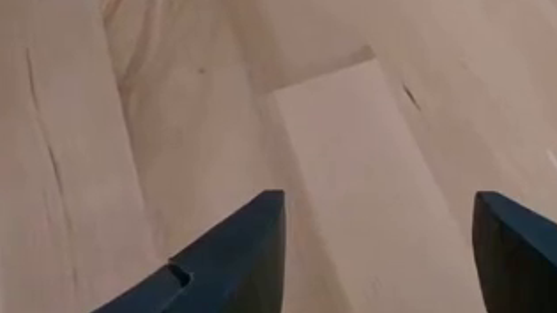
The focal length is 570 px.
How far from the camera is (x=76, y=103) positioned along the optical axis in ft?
0.692

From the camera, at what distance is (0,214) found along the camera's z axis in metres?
0.195

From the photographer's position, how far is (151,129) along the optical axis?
0.203 metres

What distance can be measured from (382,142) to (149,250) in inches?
3.23

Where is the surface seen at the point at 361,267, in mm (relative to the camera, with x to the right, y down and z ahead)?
(25, 33, 175)

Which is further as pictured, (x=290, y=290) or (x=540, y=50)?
(x=540, y=50)

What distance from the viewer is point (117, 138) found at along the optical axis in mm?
203

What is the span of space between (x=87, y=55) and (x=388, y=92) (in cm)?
11.2

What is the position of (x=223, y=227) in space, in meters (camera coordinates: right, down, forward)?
(-0.008, 0.011, 0.089)

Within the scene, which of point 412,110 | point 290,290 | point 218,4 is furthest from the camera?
point 218,4

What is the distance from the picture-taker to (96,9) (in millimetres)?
229

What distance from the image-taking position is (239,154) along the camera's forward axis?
0.196 m

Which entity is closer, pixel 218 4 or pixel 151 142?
pixel 151 142

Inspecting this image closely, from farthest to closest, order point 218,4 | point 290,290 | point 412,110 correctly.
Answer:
point 218,4, point 412,110, point 290,290

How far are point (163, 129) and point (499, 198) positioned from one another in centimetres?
12.9

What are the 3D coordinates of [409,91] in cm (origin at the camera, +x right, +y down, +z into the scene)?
(4.7, -2.3, 20.0)

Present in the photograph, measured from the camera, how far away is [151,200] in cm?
19.1

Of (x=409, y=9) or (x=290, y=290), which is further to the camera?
(x=409, y=9)

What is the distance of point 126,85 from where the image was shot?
0.212 metres

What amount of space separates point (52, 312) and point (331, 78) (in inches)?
4.54

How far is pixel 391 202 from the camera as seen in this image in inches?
7.20

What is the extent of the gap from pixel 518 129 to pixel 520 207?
0.103m
